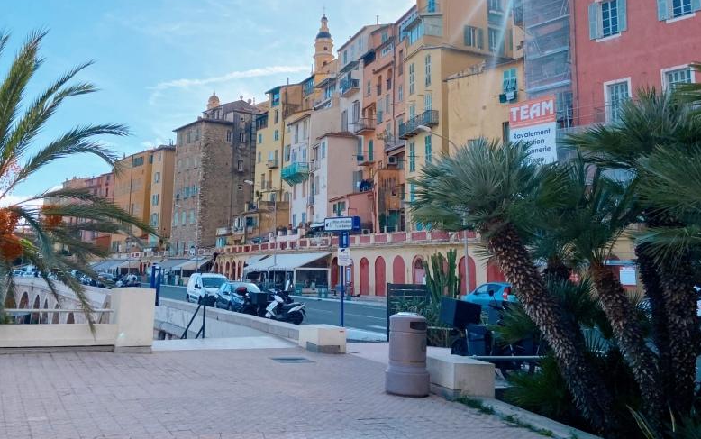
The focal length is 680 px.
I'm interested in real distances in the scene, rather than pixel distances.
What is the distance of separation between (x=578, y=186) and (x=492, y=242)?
1173 mm

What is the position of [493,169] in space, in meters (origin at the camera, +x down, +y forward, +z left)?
(-0.55, 7.48, -1.57)

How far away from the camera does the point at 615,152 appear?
25.4ft

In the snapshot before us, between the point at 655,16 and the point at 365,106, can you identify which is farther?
the point at 365,106

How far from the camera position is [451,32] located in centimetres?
4932

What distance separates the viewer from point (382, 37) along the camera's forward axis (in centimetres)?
6389

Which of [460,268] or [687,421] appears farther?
[460,268]

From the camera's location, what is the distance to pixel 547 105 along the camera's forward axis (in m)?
28.3

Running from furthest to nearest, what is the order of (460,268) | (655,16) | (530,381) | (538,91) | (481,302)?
(460,268)
(538,91)
(655,16)
(481,302)
(530,381)

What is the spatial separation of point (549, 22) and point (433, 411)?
96.5ft

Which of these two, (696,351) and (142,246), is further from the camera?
(142,246)

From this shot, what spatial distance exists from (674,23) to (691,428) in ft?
82.4

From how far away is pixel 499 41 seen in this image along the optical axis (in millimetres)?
50820

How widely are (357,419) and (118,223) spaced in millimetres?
8082

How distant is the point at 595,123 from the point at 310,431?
5147 millimetres

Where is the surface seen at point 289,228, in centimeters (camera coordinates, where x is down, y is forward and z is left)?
(94, 7130, 643)

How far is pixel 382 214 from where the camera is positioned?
53.2 metres

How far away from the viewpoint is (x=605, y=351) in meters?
9.20

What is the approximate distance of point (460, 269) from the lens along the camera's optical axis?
131 feet

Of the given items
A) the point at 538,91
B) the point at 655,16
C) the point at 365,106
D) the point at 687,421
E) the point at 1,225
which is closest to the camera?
the point at 687,421

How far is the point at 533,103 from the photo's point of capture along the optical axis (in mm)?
28998

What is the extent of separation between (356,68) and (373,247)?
970 inches

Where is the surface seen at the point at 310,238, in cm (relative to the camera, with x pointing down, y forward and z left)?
(154, 5540, 329)
